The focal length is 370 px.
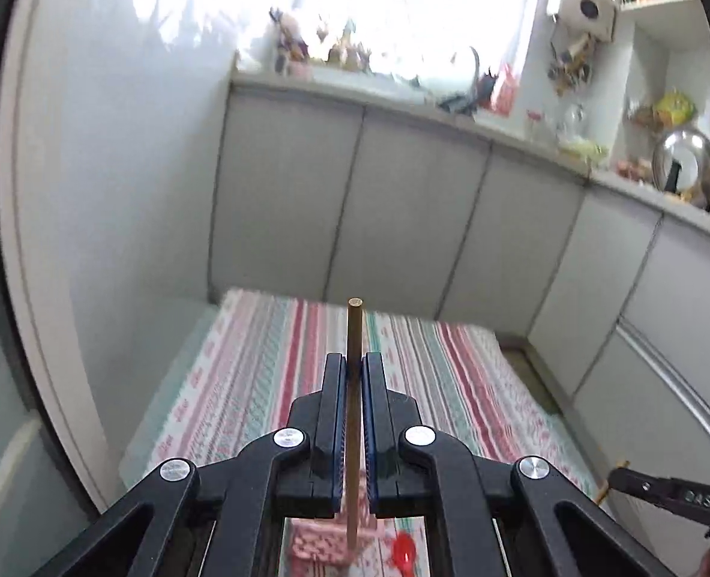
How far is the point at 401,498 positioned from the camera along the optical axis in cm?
6.7

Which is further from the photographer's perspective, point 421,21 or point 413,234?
point 421,21

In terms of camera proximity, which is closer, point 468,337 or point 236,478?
point 236,478

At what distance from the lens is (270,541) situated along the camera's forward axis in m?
0.057

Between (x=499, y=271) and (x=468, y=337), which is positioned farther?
(x=499, y=271)

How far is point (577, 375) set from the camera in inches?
40.29

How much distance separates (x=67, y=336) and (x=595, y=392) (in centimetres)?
122.2

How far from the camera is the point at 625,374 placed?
31.79 inches

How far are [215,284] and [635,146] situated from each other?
1868 mm

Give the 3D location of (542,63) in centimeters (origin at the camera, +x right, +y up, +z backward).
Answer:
(90.4, 106.4, -135.4)

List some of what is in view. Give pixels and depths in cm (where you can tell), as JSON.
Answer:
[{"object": "red spoon", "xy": [407, 574], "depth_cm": 30.3}, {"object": "wooden chopstick", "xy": [353, 346]}]

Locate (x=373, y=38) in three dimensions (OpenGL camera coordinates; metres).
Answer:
(0.081, 1.120, -1.381)

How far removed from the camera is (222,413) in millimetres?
459

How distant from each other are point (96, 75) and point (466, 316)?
1279mm

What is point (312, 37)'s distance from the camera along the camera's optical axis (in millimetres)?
1335

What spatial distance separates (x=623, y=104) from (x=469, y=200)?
0.975 m

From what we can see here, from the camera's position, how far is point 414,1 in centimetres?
134.5

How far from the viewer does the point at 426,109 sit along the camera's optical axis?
957mm
